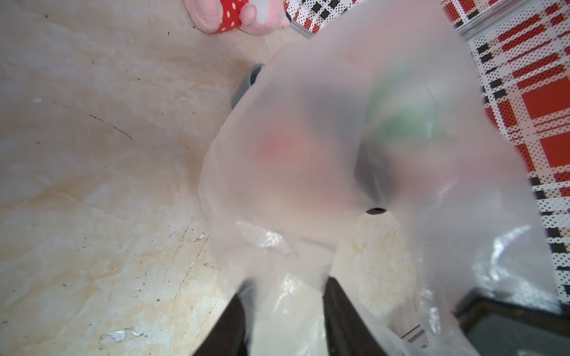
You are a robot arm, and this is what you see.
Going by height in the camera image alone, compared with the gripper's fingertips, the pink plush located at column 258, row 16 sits higher.
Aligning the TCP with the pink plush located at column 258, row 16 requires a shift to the left.
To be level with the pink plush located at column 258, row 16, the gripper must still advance 36.3cm.
